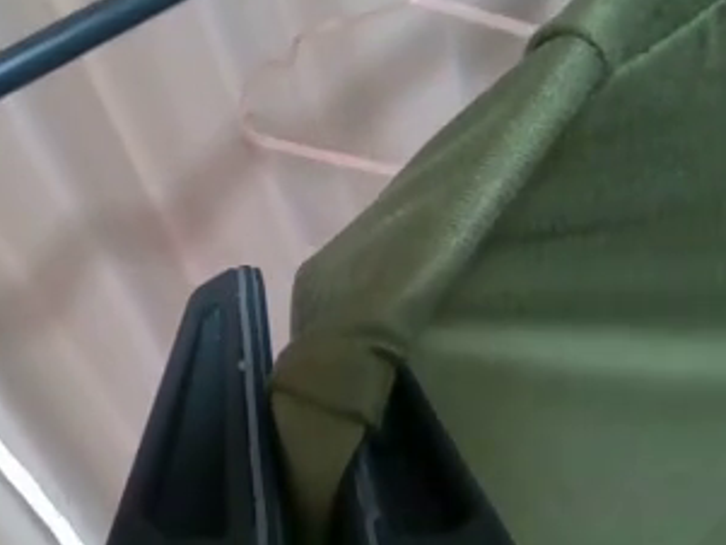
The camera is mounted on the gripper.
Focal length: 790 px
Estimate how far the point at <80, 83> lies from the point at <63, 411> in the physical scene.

About 35.2 cm, straight-line.

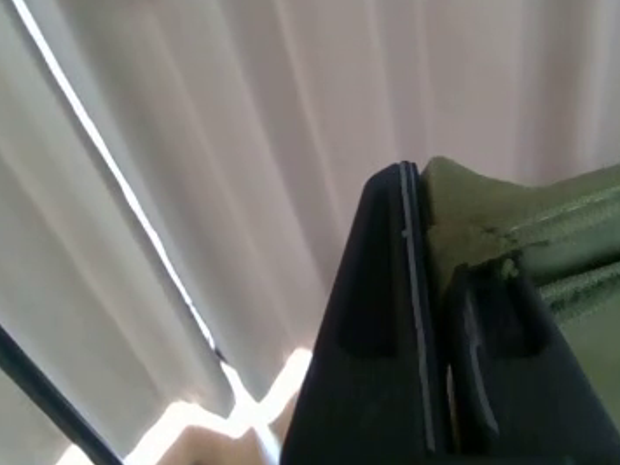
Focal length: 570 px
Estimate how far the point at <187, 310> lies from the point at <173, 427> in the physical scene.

About 31.8 cm, straight-line.

